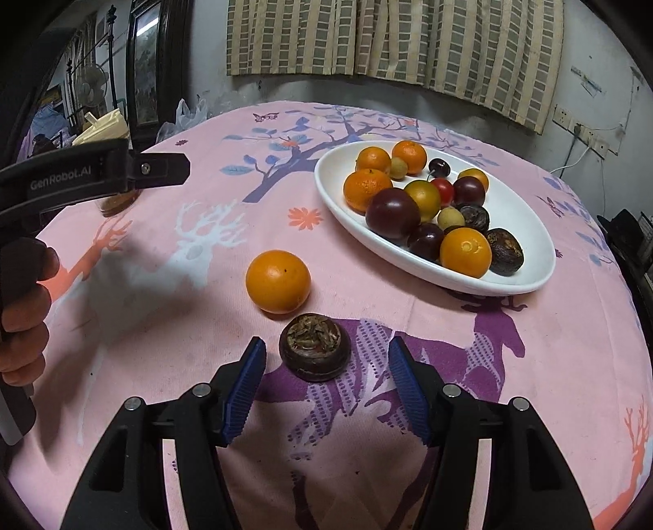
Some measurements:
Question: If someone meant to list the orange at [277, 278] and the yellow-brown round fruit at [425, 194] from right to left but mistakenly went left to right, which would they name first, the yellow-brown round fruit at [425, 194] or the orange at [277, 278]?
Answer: the orange

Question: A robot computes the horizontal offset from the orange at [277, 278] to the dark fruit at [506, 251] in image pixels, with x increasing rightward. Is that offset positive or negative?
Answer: positive

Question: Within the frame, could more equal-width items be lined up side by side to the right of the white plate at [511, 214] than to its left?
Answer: no

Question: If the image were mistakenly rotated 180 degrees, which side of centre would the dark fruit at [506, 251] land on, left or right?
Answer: left

